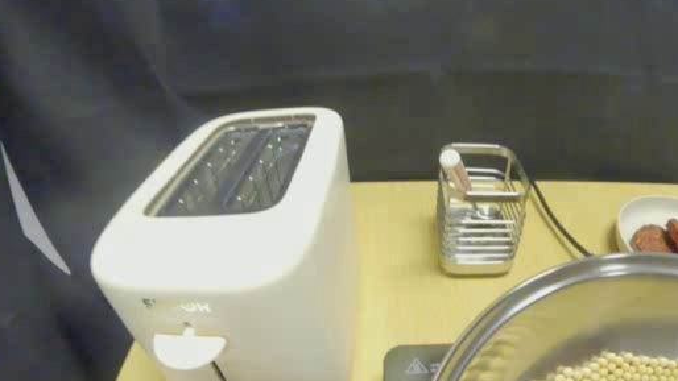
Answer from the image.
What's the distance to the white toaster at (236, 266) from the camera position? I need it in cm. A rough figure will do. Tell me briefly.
That's 18 centimeters.
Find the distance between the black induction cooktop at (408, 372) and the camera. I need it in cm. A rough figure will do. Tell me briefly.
Roughly 24 centimeters.
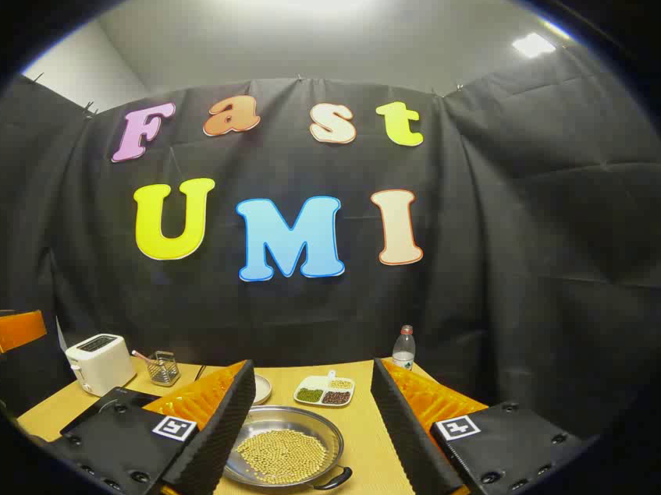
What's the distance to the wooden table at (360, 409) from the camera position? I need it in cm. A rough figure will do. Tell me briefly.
That's 51 centimeters.
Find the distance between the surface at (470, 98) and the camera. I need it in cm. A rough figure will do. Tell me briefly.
Roughly 79 centimeters.
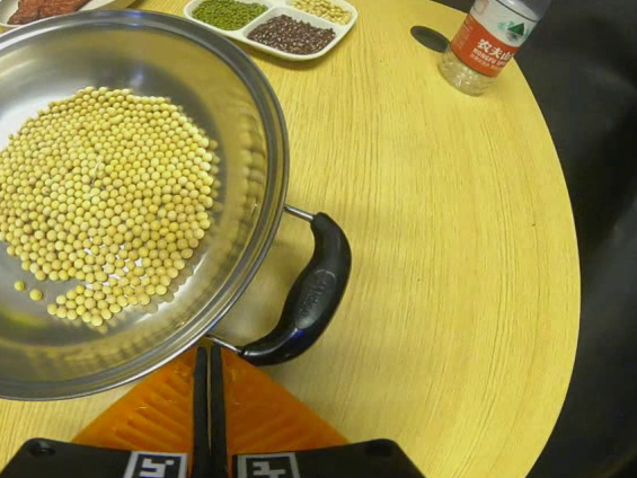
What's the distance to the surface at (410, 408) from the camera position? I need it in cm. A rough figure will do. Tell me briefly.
That's 20 centimeters.
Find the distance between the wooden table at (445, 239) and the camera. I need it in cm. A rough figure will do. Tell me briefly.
Roughly 26 centimeters.
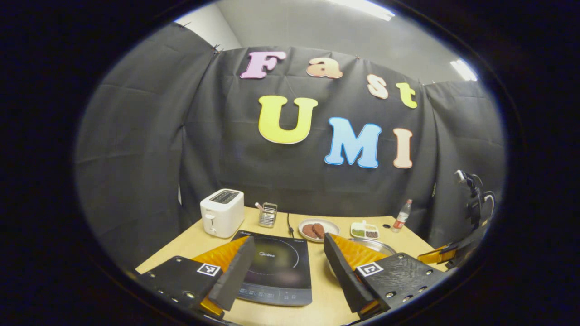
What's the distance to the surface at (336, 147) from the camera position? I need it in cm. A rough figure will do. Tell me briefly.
That's 86 centimeters.
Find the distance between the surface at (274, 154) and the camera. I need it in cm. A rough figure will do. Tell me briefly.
Roughly 87 centimeters.
